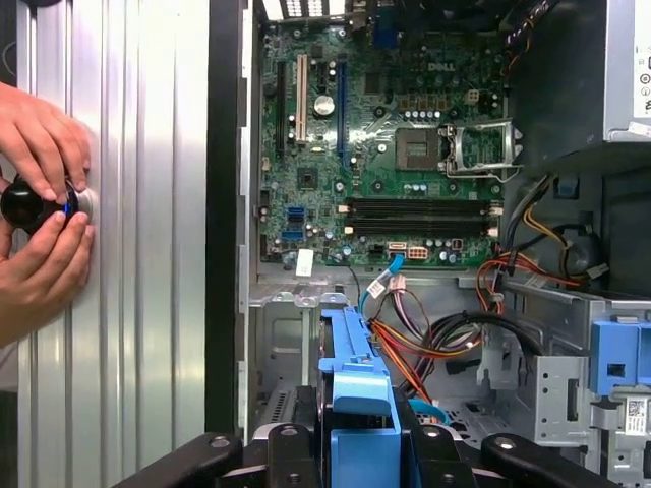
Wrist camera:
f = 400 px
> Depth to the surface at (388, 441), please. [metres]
0.114 metres
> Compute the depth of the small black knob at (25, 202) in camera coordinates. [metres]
0.384 metres
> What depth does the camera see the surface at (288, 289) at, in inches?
14.1 inches
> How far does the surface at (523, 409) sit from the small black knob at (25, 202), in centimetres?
50.0 centimetres
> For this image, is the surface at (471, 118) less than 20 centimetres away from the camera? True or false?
False
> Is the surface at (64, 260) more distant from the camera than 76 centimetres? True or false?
False
